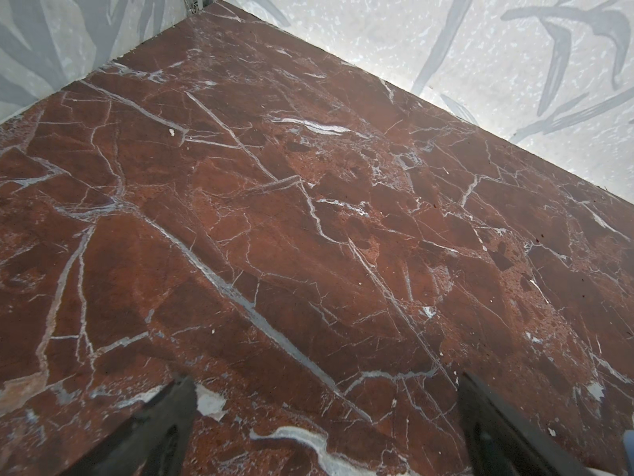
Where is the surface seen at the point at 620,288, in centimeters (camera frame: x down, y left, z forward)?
(6.0, -38.9, 32.9)

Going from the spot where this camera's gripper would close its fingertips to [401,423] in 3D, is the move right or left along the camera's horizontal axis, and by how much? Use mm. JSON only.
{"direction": "right", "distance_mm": 56}

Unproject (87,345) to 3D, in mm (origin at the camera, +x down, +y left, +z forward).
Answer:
(58, 131, 157)

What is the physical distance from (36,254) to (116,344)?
7.7cm

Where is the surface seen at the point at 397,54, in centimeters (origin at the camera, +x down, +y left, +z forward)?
(-28.9, -13.7, 44.5)

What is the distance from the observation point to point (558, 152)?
1.577ft

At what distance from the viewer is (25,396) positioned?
0.140 metres

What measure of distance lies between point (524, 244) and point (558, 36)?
0.998 feet

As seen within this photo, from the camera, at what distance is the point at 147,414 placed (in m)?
0.076

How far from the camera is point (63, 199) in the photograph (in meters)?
0.197

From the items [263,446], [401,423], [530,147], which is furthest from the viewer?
[530,147]

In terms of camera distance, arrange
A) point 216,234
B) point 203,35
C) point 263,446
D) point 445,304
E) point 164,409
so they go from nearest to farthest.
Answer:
point 164,409 < point 263,446 < point 216,234 < point 445,304 < point 203,35

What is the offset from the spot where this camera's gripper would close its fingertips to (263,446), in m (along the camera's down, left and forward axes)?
(0.061, 0.033, 0.061)

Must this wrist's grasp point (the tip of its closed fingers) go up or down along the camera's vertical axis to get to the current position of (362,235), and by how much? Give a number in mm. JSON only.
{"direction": "up", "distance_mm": 52}

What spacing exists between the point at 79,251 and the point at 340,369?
0.190 meters

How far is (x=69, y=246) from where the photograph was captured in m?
0.182

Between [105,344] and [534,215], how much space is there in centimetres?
47.3

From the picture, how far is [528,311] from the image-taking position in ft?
0.868

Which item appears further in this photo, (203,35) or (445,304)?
(203,35)

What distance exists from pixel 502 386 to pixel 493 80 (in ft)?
1.452

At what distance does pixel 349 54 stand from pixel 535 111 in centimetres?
33.3

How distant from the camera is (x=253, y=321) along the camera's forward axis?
0.189m

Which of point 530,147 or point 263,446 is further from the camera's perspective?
point 530,147

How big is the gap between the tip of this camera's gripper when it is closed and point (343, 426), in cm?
9.9

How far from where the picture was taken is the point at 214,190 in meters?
0.236

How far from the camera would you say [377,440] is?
0.171 m

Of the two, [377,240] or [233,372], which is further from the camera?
[377,240]
